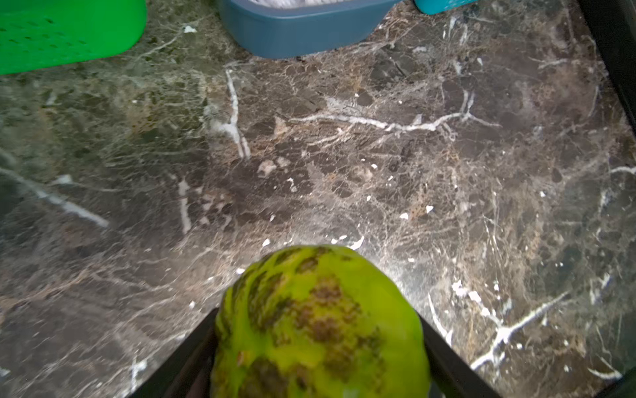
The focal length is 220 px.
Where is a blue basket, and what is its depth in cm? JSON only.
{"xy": [275, 33], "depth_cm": 14.7}
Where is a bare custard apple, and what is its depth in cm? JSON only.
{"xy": [319, 328], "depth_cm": 5.7}
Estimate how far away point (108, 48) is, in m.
0.154
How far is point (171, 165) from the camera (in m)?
0.176
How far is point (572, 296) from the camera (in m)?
0.256
